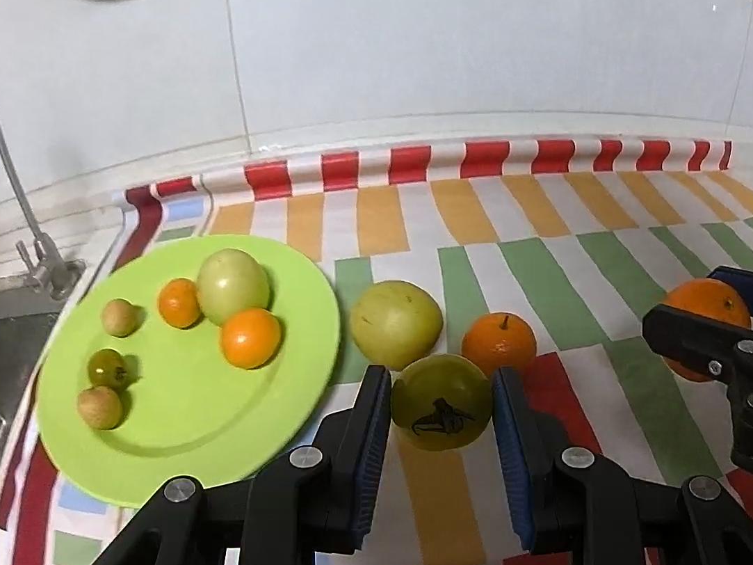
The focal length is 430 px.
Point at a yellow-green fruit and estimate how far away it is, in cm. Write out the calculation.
Position in the image: (439, 397)
Opposite edges: (436, 355), (446, 449)
Apparent span = √((446 - 436)² + (449 - 355)²) = 95 px
Physical span ≈ 2.7 cm
Distance from the camera = focal length · physical span / apparent span = 430 · 2.7 / 95 = 12.2 cm
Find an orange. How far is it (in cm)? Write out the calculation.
Position in the image: (498, 341)
Opposite edges: (475, 321), (526, 366)
Apparent span = √((526 - 475)² + (366 - 321)²) = 68 px
Physical span ≈ 3.6 cm
Distance from the camera = focal length · physical span / apparent span = 430 · 3.6 / 68 = 22.8 cm
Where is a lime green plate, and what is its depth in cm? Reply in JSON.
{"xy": [208, 419], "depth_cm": 19.9}
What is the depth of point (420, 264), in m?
0.313
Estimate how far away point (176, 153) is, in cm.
35.6
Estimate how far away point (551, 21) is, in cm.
35.3
